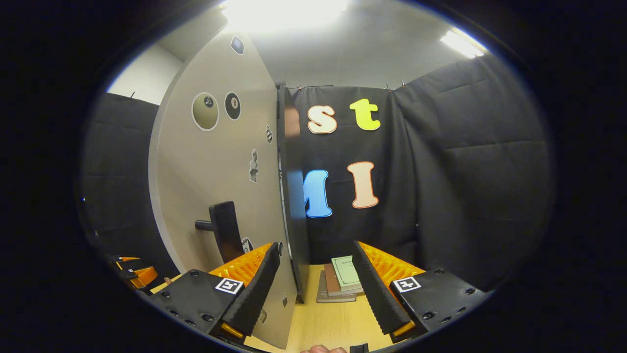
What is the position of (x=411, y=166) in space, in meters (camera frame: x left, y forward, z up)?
(-0.574, 0.806, 0.089)

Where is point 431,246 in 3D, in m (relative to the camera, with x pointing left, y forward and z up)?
(-0.607, 0.579, -0.394)

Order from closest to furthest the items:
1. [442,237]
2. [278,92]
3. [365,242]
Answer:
[278,92], [442,237], [365,242]

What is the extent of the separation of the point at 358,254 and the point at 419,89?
1080 mm

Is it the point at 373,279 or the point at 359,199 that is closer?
the point at 373,279

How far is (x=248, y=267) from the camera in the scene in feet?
0.304

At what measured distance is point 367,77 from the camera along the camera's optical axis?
0.989 meters

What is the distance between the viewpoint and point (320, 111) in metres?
0.927

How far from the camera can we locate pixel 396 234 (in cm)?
82.9

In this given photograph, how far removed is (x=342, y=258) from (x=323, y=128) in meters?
0.856

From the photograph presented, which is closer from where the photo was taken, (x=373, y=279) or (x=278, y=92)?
(x=373, y=279)

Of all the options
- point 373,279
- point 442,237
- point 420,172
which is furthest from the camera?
point 420,172

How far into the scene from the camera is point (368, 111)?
3.127 ft

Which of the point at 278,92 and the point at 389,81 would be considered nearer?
the point at 278,92

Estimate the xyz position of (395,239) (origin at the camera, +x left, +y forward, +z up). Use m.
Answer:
(-0.510, 0.834, -0.421)

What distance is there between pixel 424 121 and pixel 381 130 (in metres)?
0.316

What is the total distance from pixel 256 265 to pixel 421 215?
34.46 inches

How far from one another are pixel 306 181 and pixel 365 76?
1.103 m

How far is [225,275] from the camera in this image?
75mm

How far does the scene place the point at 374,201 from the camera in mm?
906

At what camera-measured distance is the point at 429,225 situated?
63.0 centimetres

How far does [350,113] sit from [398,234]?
36.64 inches

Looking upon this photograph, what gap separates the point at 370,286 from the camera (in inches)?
3.15
